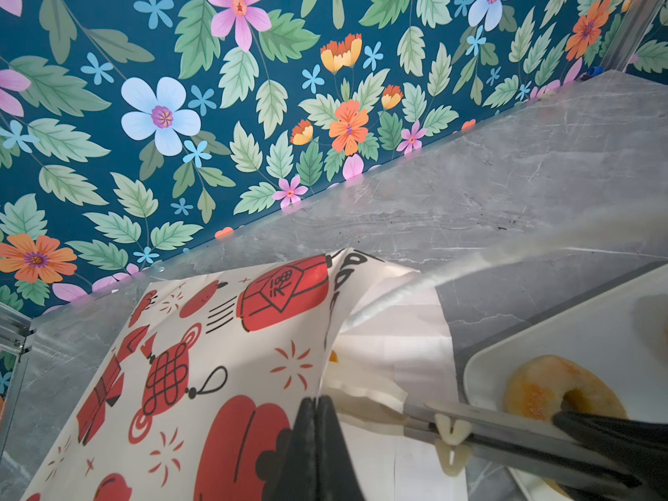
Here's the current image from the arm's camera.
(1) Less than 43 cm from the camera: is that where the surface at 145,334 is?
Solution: yes
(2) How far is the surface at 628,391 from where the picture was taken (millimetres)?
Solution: about 260 mm
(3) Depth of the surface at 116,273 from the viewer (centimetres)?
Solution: about 43.4 cm
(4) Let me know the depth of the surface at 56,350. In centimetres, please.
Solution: about 35.8 cm
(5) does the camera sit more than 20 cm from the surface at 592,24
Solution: yes
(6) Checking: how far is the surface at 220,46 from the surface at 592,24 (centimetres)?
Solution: about 66.5 cm
